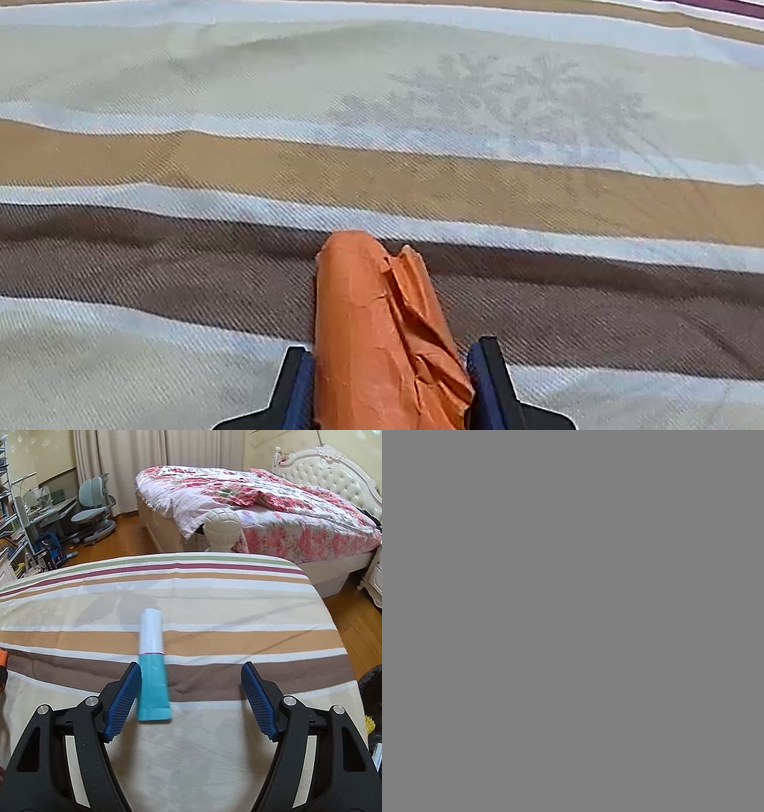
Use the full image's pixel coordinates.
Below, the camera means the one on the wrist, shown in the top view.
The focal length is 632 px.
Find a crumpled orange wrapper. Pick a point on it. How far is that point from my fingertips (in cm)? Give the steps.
Where the fingertips would meet: pixel (388, 376), depth: about 13.1 cm
Crumpled orange wrapper: pixel (387, 378), depth: about 10.7 cm
Ahead = object depth - fingertip depth = 10.7 - 13.1 = -2.4 cm
Right of the fingertips: about 0.0 cm
Down from the fingertips: about -0.6 cm
Straight-line distance = sqrt(ahead^2 + right^2 + down^2) = sqrt((-2.4)^2 + 0.0^2 + (-0.6)^2) = 2.5 cm
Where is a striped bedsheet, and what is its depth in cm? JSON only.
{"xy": [74, 178], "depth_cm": 15.8}
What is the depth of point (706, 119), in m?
0.173
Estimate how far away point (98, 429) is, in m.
0.115
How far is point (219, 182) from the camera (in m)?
0.157
